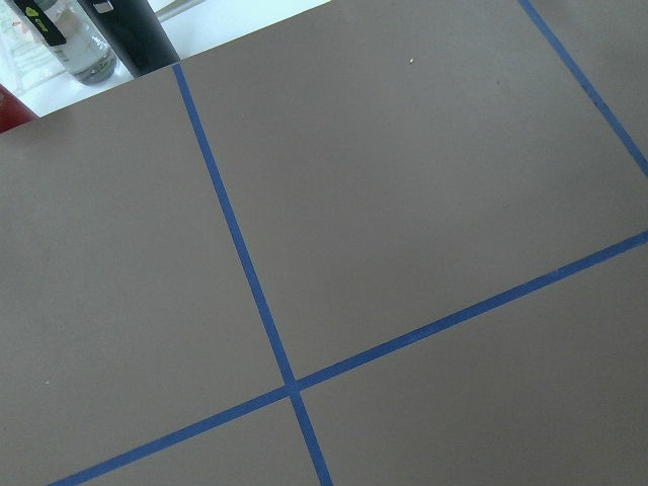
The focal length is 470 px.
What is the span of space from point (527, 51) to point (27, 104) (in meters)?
0.68

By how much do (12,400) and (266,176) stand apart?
0.33 meters

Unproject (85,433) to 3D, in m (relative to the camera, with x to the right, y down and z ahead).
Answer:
(-0.223, 0.176, 0.439)

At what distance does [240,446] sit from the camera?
42.2 cm

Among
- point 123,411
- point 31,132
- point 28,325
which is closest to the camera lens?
point 123,411

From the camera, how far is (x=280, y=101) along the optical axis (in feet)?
1.74

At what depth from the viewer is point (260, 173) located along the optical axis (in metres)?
0.51

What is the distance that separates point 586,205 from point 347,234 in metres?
0.23

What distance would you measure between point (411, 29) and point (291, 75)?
0.15 metres

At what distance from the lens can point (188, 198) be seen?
505 millimetres

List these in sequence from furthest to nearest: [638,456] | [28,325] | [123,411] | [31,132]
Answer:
1. [31,132]
2. [28,325]
3. [123,411]
4. [638,456]

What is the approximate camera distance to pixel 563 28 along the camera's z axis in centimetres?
52.3

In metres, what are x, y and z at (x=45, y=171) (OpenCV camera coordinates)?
(-0.318, -0.084, 0.535)

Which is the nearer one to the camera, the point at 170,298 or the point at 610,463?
the point at 610,463

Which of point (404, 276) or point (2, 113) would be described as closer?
point (404, 276)

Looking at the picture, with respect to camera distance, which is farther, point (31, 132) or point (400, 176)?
point (31, 132)

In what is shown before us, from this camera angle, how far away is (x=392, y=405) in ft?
1.38

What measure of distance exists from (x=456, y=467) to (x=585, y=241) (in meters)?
0.24

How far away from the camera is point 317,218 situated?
0.48 meters

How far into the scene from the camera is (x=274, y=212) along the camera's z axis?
49.0 cm

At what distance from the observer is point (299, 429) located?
1.383ft

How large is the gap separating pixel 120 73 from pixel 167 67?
164 mm

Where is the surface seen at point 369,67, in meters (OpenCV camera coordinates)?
(0.050, -0.202, 0.534)
